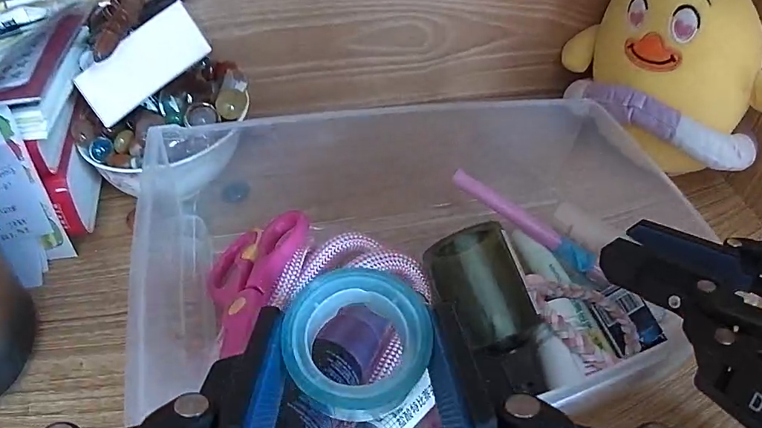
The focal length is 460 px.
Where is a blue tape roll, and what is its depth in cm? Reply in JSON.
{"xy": [381, 293], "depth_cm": 12.0}
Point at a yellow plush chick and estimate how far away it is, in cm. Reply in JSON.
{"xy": [674, 52], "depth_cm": 25.6}
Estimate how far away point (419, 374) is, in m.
0.109
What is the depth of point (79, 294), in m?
0.218
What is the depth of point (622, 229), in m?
0.243
